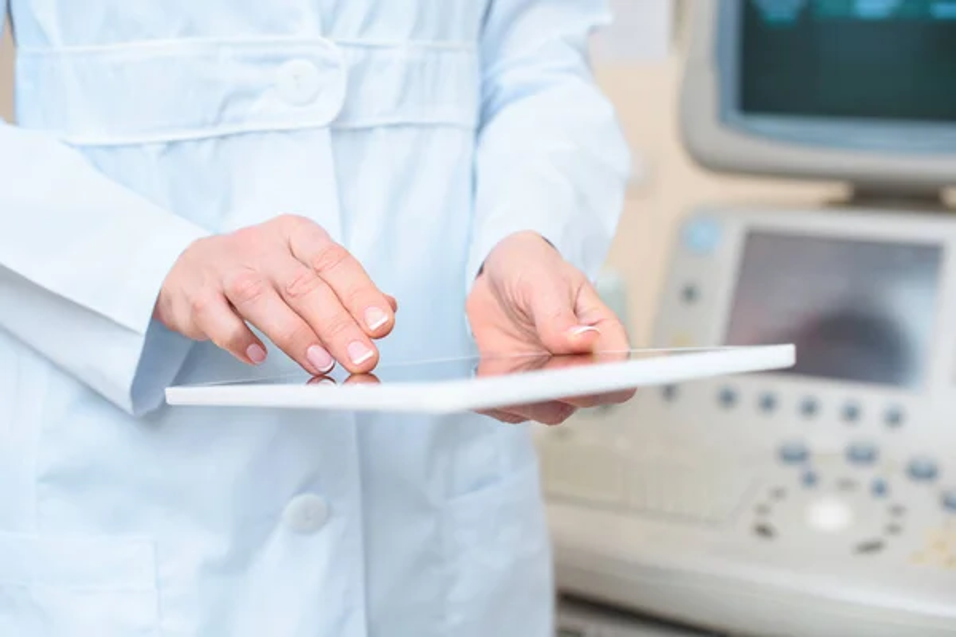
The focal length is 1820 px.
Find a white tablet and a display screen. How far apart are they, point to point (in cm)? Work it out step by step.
White tablet: pixel (486, 379), depth: about 76.5 cm
Display screen: pixel (840, 304), depth: about 138.5 cm
Offset in the image plane: about 27.5 cm
Depth offset = 138.5 - 76.5 = 62.0 cm
Straight-line distance = sqrt(offset in the image plane^2 + depth offset^2) = sqrt(27.5^2 + 62.0^2) = 67.8 cm
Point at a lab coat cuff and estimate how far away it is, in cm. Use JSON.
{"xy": [152, 332], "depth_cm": 98.2}
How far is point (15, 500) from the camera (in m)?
0.986
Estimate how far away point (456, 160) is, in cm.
107.5
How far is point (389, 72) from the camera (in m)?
1.032
